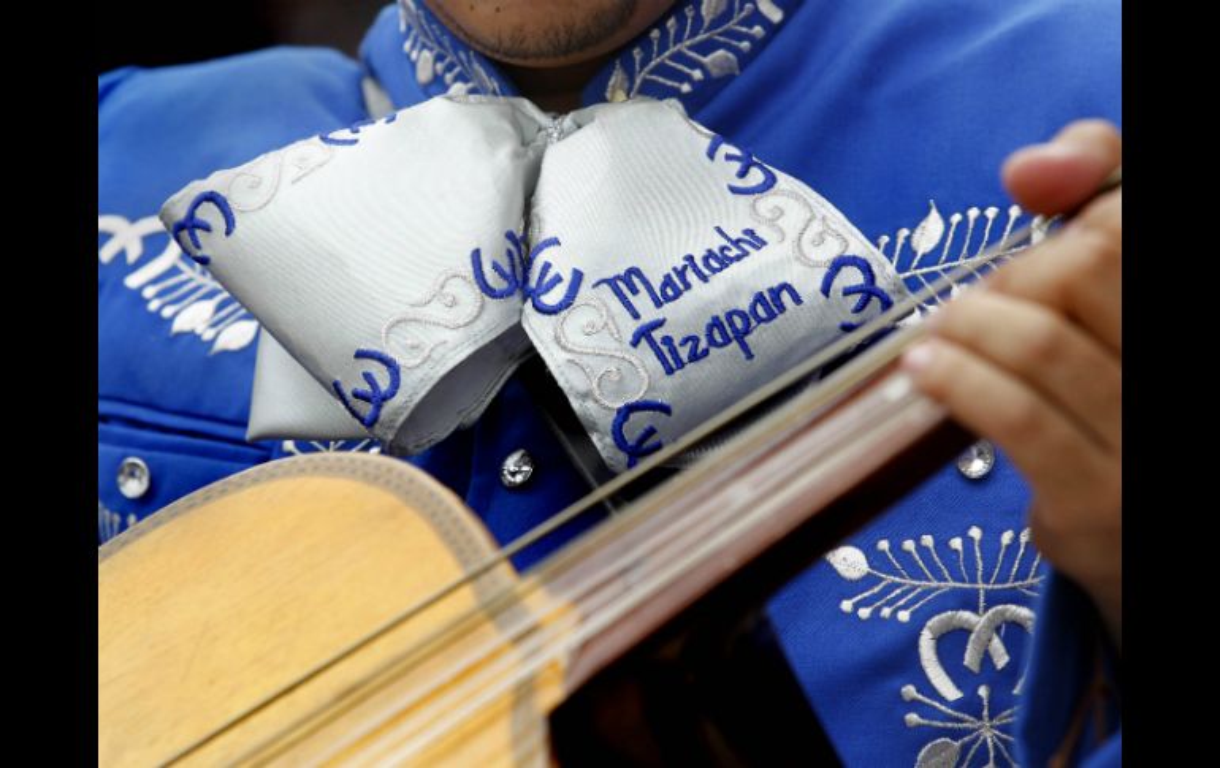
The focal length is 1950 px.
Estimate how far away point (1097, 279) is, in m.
0.54
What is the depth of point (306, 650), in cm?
65.7
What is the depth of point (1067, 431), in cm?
54.2
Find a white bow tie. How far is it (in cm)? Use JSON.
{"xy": [522, 268], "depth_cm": 74.0}
